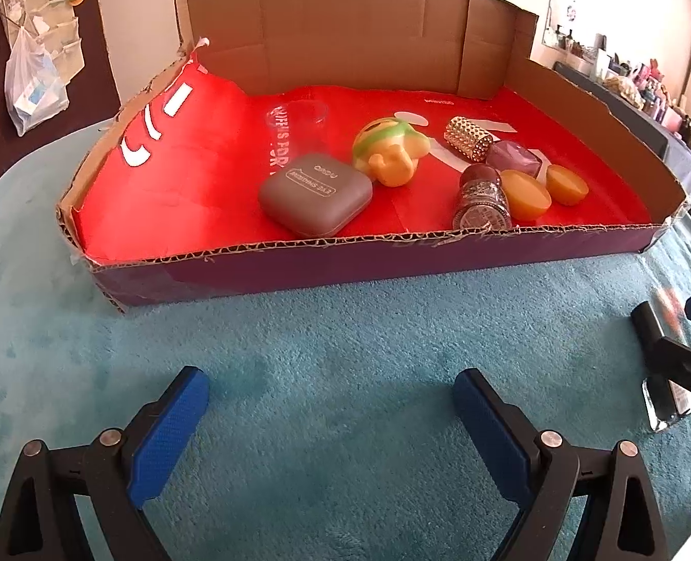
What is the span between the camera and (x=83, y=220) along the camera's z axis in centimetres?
8.5

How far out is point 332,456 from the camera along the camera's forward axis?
0.316ft

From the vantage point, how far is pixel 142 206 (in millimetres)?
132

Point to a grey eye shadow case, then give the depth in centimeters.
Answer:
(315,194), 14.7 centimeters

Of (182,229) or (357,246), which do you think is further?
(182,229)

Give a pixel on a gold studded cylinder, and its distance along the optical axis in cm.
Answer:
[468,138], 20.2 cm

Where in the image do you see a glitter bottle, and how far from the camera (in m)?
(480, 197), 0.143 m

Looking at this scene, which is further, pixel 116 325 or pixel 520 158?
pixel 520 158

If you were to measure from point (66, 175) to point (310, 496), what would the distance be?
34.5 centimetres

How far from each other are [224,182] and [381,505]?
0.183m

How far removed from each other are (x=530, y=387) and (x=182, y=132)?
25.0 centimetres

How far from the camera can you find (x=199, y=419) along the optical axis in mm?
96

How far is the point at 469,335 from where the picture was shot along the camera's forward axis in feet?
0.421

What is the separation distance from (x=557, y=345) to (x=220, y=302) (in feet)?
0.523

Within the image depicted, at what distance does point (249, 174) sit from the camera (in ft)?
0.614

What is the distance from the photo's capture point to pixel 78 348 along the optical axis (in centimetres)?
10.9

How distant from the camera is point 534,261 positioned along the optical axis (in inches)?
6.04

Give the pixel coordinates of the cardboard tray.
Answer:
(383, 258)

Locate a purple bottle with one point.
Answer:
(516, 157)

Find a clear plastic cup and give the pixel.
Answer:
(298, 127)

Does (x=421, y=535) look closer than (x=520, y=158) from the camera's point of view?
Yes

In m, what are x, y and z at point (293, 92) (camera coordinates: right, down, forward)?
(-0.051, -0.193, 0.281)

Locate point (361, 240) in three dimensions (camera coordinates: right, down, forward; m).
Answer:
(0.005, -0.013, 0.100)
